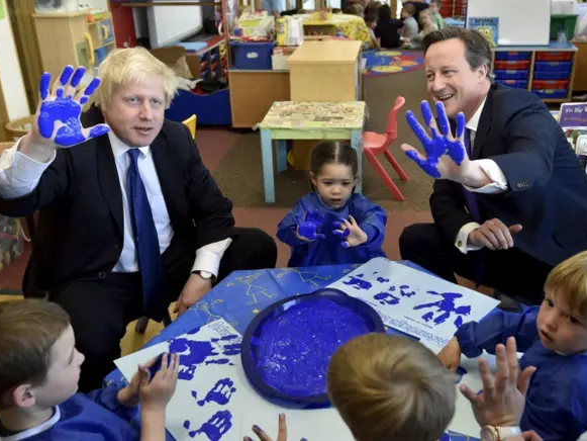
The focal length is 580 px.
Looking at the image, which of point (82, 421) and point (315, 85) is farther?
point (315, 85)

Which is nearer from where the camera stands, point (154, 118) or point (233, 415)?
point (233, 415)

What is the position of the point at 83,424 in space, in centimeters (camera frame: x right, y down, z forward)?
(-38, 37, 105)

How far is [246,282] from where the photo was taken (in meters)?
1.62

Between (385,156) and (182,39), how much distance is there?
4.08 metres

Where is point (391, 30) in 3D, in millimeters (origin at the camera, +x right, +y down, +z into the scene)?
(1354, -2619, 8063)

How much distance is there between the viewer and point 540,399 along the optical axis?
1.07m

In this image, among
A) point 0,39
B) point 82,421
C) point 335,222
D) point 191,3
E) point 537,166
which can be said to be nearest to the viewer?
point 82,421

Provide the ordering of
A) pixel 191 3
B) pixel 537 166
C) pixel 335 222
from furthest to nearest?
1. pixel 191 3
2. pixel 335 222
3. pixel 537 166

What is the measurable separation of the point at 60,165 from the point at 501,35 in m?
4.32

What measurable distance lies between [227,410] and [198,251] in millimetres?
693

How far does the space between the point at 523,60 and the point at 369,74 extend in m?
2.08

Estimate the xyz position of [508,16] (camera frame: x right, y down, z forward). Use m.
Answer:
(1.78, -1.68, 4.83)

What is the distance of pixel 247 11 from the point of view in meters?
5.01

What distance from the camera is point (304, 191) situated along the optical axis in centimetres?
343

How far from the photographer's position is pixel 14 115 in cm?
356

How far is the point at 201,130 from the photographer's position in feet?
15.3

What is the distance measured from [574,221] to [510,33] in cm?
366

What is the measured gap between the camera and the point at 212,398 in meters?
1.18

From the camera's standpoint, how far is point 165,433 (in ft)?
3.55

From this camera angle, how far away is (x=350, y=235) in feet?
5.69

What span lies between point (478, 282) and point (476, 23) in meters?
3.59

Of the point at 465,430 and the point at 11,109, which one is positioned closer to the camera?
the point at 465,430
